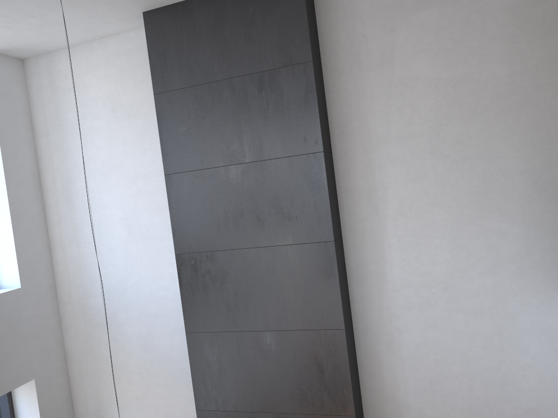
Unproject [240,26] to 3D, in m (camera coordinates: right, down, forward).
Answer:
(-0.33, -1.53, 4.06)

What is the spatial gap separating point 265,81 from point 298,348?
7.45ft

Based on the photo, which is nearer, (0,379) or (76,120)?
(0,379)

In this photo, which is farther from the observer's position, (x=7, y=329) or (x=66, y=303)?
(x=66, y=303)

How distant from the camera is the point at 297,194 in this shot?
4.01 metres

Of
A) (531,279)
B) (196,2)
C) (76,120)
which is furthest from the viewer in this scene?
(76,120)

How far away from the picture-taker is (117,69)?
4.85 m

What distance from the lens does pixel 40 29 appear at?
14.6 ft

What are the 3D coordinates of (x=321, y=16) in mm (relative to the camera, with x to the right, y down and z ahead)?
(367, -1659, 4150)

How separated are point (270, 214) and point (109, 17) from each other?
2314 mm

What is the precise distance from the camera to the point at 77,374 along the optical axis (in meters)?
5.33

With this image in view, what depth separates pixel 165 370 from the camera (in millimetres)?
4950

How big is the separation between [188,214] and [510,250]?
271cm

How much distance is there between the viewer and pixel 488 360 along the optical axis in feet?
12.9

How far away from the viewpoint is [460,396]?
158 inches

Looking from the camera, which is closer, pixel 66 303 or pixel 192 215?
pixel 192 215

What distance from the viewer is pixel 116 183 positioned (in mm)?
4963

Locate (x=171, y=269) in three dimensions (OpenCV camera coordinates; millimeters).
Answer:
(-1070, 607, 4830)

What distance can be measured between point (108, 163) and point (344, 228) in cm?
253

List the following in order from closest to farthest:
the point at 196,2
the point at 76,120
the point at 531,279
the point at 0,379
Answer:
1. the point at 531,279
2. the point at 196,2
3. the point at 0,379
4. the point at 76,120

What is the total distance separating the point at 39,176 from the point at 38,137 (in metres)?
0.42

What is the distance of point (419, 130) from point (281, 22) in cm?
143

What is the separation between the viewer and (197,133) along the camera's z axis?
426 centimetres
